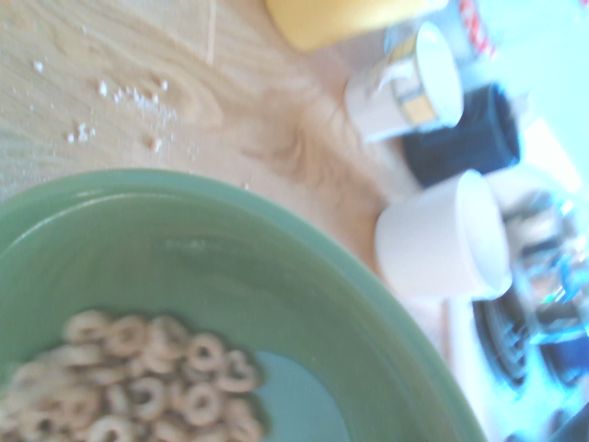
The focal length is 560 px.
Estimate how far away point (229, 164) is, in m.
0.345
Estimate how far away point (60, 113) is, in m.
0.259
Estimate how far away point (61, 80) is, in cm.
26.3
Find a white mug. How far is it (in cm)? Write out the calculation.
Position in the image: (440, 241)
Opposite edges: (421, 193), (462, 295)
Size in pixels = √((462 - 421)² + (295 - 193)²) = 110 px
Actual size ≈ 8.8 cm
Distance = focal length · actual size / size in pixels = 560 · 8.8 / 110 = 44.8 cm
